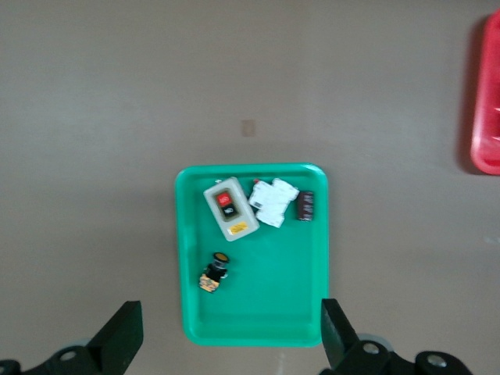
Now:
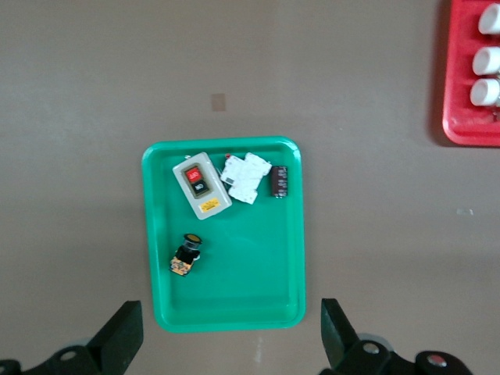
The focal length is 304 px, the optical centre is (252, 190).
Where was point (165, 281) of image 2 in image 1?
[193, 296]
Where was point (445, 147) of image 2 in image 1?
[475, 175]
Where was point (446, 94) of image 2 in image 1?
[477, 122]
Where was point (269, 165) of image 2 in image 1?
[296, 190]
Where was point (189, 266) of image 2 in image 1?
[217, 284]
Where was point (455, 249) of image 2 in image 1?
[483, 278]
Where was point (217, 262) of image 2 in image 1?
[243, 280]
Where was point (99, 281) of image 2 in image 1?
[133, 293]
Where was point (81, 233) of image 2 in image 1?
[117, 248]
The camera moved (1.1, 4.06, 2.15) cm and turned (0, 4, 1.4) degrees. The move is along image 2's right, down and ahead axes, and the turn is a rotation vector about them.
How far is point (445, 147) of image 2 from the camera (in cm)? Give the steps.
Match in image 1: (475, 175)
Lens distortion: small
With the camera's turn undone = (475, 175) rotated by (0, -4, -1.4) degrees = (443, 171)
Parallax in y = 171 - 147 = 24 px
Pixels from centre = 171 - 190 = -19 px
Depth = (focal length * move down - pixels from centre * move ahead) / parallax = (304 * 4.06 - (-19) * 2.15) / 24 = (1234.24 - (-40.85)) / 24 = 1275.09 / 24 = 53.1 cm
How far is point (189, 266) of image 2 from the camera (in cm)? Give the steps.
Match in image 1: (217, 284)
Lens distortion: small
With the camera's turn undone = (217, 284) rotated by (0, -4, -1.4) degrees = (198, 286)
Parallax in y = 286 - 266 = 20 px
Pixels from centre = 286 - 190 = 96 px
Depth = (focal length * move down - pixels from centre * move ahead) / parallax = (304 * 4.06 - 96 * 2.15) / 20 = (1234.24 - 206.4) / 20 = 1027.84 / 20 = 51.4 cm
